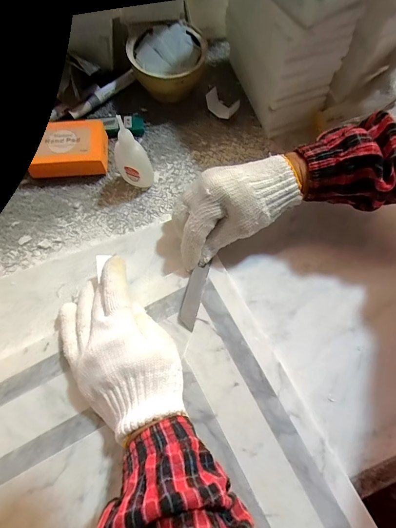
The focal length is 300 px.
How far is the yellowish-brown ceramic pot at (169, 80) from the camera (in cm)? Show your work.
Endpoints: (125, 50), (207, 50)
Physical size ≈ 11.3 cm
Apparent size = 207 − 125 = 82 px
Depth = focal length × physical size / apparent size = 300 × 11.3 / 82 = 41.3 cm
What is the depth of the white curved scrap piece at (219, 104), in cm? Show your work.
Endpoints: (205, 95), (236, 112)
Physical size ≈ 4.9 cm
Apparent size = √((236 − 205)² + (112 − 95)²) = 35 px
Depth = focal length × physical size / apparent size = 300 × 4.9 / 35 = 42.0 cm
